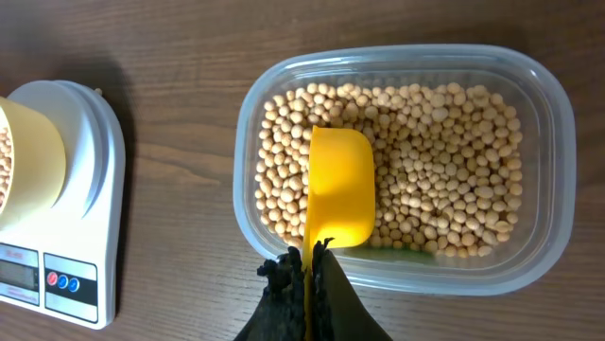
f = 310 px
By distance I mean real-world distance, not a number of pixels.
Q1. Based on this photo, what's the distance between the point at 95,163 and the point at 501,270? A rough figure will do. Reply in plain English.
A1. Roughly 29 cm.

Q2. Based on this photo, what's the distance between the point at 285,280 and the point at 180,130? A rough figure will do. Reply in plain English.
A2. Somewhere around 23 cm.

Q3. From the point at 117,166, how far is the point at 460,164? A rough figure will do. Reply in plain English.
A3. ~27 cm

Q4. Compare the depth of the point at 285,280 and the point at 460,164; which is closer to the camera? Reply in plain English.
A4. The nearer one is the point at 285,280.

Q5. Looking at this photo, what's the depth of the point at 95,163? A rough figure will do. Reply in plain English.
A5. The depth is 25 cm.

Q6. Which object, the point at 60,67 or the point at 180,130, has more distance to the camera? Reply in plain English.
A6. I think the point at 60,67.

